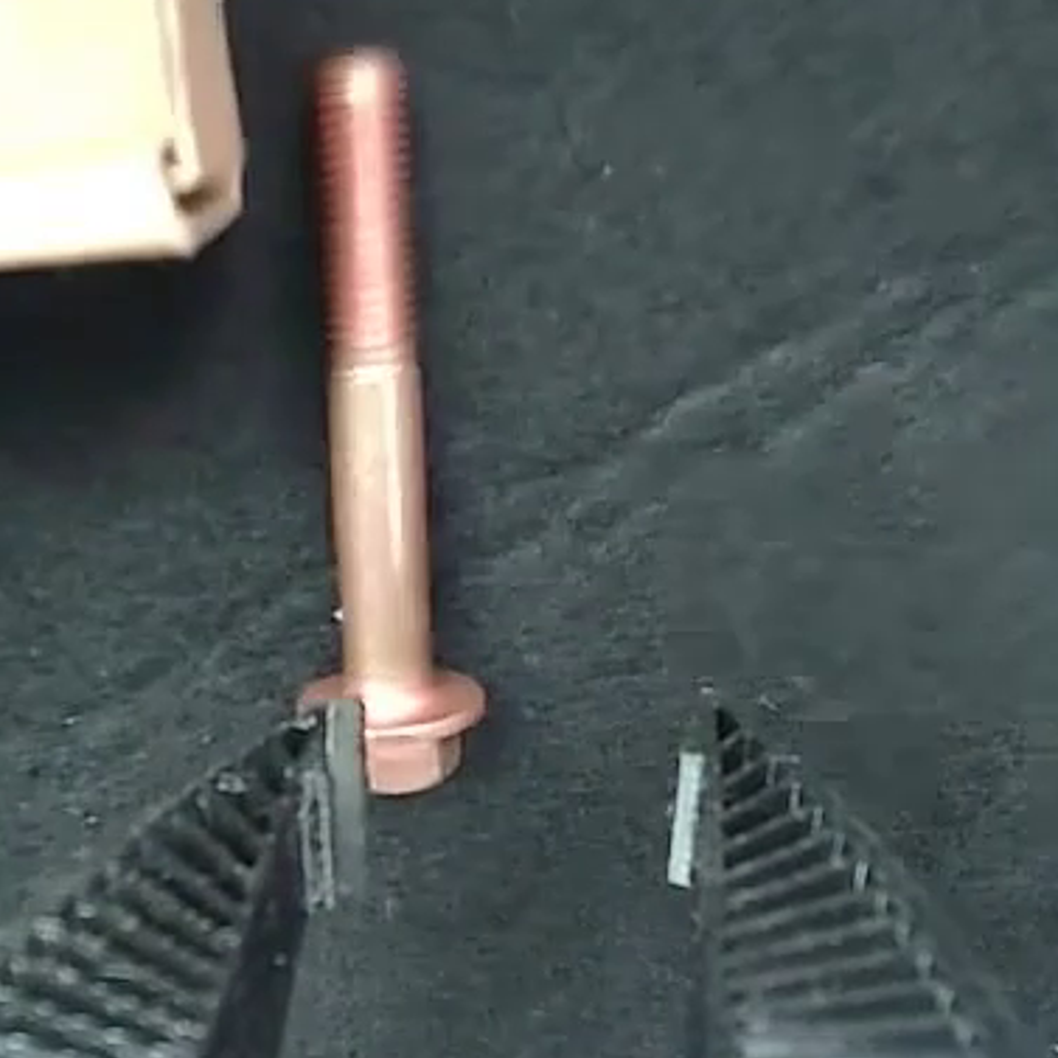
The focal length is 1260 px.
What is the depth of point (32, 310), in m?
0.154
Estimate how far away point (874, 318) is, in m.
0.153
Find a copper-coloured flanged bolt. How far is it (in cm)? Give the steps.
Location: (422, 705)
Endpoints: (317, 107), (405, 792)
Span in pixels = sqrt((405 - 317)^2 + (792 - 107)^2) = 691 px
Physical span ≈ 8.2 cm
Distance = focal length * physical span / span in pixels = 1260 * 8.2 / 691 = 15.0 cm
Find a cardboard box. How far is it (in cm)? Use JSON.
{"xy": [43, 51], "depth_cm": 14.6}
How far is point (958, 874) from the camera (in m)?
0.165
